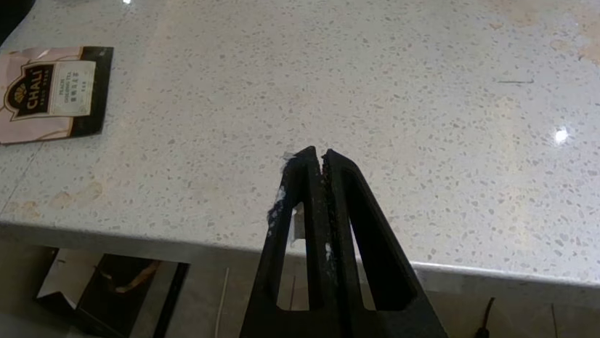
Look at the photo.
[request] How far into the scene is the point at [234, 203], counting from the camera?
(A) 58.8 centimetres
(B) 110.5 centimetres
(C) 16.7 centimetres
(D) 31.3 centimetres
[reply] (D) 31.3 centimetres
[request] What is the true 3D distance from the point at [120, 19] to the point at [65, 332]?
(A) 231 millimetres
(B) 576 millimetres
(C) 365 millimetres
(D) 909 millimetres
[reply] (D) 909 millimetres
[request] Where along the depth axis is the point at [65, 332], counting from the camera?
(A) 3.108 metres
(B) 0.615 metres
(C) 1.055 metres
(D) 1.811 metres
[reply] (C) 1.055 metres
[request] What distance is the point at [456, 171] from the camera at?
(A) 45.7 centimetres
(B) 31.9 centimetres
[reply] (B) 31.9 centimetres
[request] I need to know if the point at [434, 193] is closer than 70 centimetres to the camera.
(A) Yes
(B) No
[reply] (A) Yes
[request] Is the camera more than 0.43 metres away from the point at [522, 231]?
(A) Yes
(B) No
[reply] (B) No
